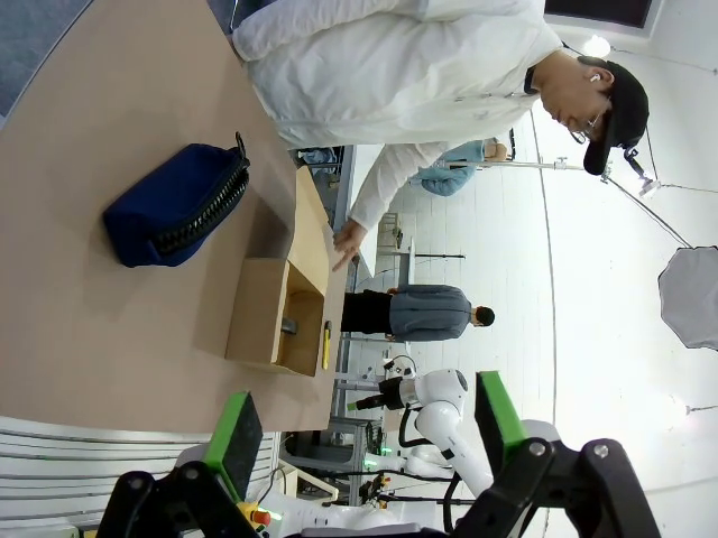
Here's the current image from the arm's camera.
Q1. How far does the camera sit from the spot at pixel [578, 406], in meters?
A1. 3.81

Q2. camera distance: the spot at pixel [367, 457] less than the spot at pixel [288, 484]? (yes/no)
A2. No

Q3. Depth reading at the spot at pixel [653, 274], in meters?
A3. 4.03

